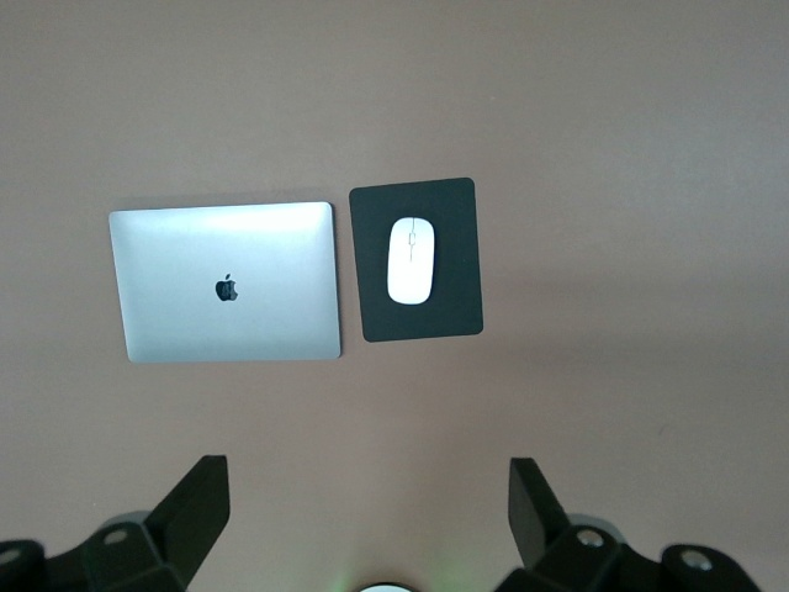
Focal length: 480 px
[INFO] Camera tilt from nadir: 10 deg
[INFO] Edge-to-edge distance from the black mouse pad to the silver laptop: 1.0 inches
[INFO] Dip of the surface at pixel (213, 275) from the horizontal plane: 0 deg
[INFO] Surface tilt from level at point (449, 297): 0 deg
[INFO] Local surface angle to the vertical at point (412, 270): 89 deg
